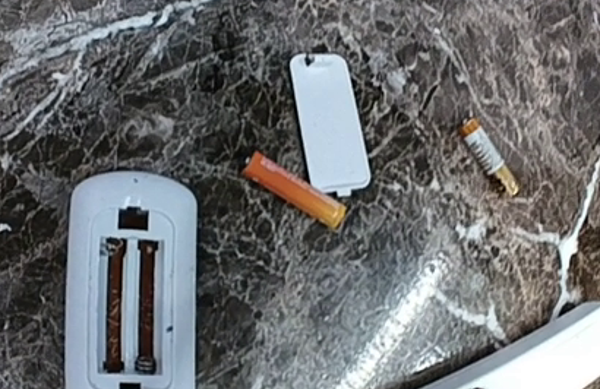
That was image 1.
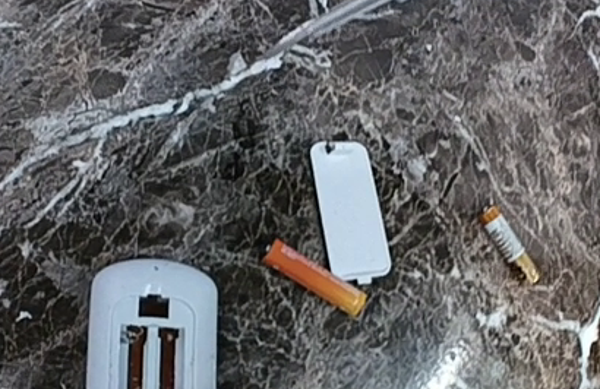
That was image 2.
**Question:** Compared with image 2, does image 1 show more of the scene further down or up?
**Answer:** down

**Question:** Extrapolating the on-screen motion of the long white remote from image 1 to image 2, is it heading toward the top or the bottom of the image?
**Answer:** the bottom

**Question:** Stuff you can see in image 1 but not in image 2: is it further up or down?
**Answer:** down

